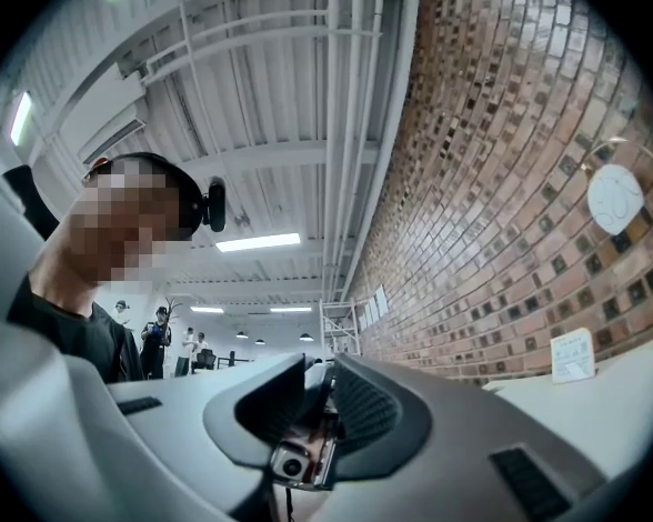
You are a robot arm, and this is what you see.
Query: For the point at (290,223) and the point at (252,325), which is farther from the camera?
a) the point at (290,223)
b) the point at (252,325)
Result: b) the point at (252,325)
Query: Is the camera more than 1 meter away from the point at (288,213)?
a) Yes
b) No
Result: a) Yes
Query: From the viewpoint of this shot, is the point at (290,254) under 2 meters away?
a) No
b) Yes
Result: a) No
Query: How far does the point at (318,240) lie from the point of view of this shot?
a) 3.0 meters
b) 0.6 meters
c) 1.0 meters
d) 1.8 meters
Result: a) 3.0 meters
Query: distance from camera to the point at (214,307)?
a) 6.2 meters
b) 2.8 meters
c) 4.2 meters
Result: c) 4.2 meters
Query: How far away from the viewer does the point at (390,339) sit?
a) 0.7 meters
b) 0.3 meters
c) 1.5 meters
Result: c) 1.5 meters
